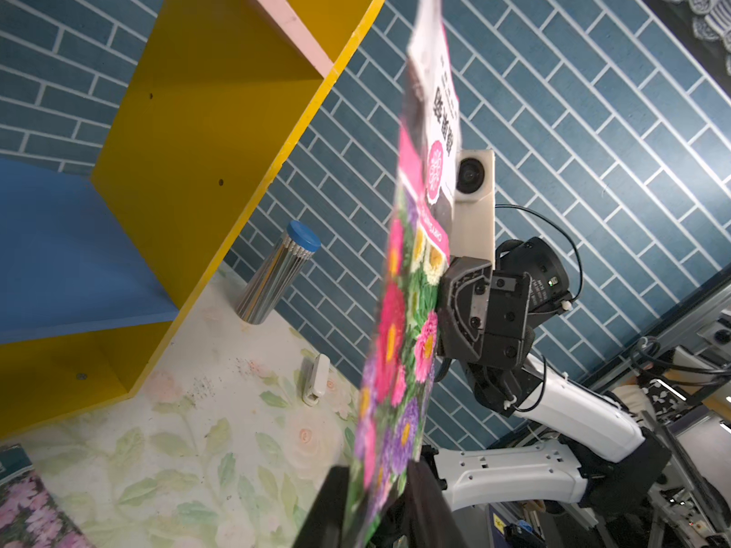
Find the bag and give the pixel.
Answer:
(394, 332)

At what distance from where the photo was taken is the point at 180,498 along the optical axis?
327mm

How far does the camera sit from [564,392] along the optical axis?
340mm

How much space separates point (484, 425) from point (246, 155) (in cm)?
72.0

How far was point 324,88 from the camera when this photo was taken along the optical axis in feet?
0.856

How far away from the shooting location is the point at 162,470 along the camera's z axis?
1.103 feet

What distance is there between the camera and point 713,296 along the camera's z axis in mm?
541

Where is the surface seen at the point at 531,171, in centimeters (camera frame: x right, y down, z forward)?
(32.0, -18.2, 59.1)

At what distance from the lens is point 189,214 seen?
31.7 cm

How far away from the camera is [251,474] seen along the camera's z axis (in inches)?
15.56

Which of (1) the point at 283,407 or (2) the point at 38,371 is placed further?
(1) the point at 283,407

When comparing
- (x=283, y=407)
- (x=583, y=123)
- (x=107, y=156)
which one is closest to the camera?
(x=107, y=156)

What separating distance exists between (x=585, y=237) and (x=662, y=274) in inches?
6.25

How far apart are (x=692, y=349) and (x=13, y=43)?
1186 mm

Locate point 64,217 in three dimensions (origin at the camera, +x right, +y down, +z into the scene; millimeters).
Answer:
(-295, -51, 318)

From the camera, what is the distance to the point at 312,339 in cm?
76.3

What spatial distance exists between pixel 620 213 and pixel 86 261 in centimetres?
79.8

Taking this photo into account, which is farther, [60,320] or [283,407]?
[283,407]
